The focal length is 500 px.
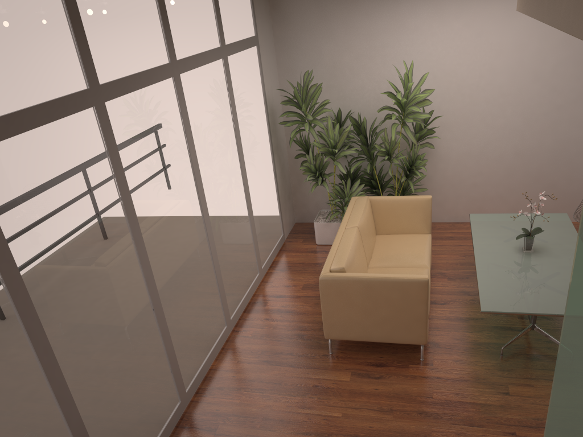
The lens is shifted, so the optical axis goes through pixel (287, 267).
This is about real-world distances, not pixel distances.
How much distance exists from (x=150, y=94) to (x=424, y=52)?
11.6 feet

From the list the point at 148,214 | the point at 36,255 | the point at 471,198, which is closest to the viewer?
the point at 36,255

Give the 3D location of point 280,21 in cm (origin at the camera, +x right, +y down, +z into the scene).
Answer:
(-8, -288, 589)

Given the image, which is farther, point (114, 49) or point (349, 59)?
point (349, 59)

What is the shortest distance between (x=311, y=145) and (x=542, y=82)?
107 inches

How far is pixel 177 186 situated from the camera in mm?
3837

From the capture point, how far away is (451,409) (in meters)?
3.71

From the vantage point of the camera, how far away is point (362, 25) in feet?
18.6

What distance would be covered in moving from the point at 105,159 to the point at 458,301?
3513 mm

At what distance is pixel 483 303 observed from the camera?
12.7 ft

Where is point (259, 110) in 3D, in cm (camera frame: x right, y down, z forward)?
(-31, -175, 558)

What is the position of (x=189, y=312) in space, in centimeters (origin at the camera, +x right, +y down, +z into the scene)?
(-80, 36, 408)

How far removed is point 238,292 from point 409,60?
3.29 metres

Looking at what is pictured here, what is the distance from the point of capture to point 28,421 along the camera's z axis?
8.09 feet

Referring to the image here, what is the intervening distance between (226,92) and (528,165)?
368cm

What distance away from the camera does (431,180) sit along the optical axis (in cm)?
634

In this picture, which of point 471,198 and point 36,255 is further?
point 471,198

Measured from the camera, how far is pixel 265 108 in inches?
227

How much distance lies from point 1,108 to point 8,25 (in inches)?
15.5

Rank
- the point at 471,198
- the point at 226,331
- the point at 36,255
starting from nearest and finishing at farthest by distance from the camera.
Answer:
the point at 36,255 < the point at 226,331 < the point at 471,198

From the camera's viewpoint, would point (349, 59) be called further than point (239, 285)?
Yes

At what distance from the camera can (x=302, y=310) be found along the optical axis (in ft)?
16.8

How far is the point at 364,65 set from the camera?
5883 millimetres
